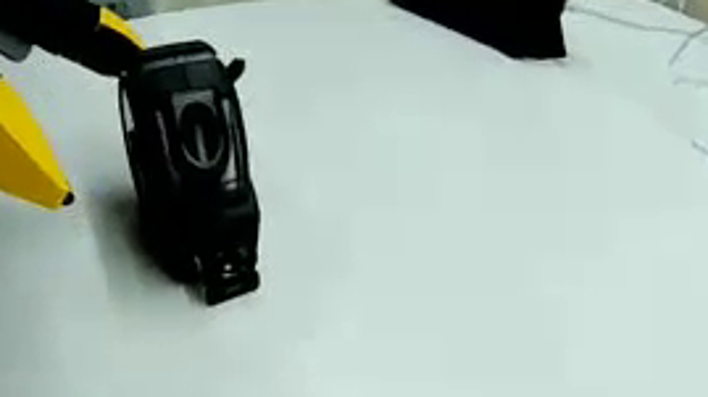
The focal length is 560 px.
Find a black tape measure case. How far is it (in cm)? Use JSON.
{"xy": [182, 124], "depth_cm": 20.8}
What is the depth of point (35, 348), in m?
0.196
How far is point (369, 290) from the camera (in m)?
0.234
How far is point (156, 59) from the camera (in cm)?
22.2
